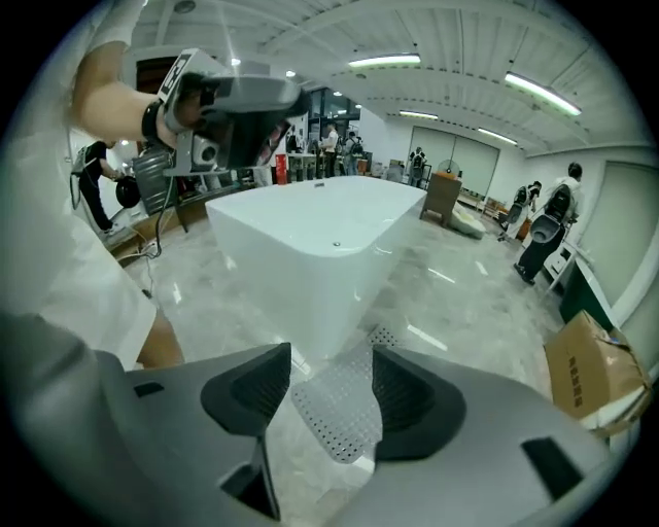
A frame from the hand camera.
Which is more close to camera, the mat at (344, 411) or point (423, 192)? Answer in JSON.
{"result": "mat at (344, 411)"}
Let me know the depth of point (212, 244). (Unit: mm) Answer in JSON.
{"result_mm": 1331}
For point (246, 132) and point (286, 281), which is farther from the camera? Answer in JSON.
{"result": "point (286, 281)"}
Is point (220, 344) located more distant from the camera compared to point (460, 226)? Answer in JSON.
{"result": false}
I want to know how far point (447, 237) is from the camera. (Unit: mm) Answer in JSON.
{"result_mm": 1871}
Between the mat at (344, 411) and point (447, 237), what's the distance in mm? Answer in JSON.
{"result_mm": 2342}
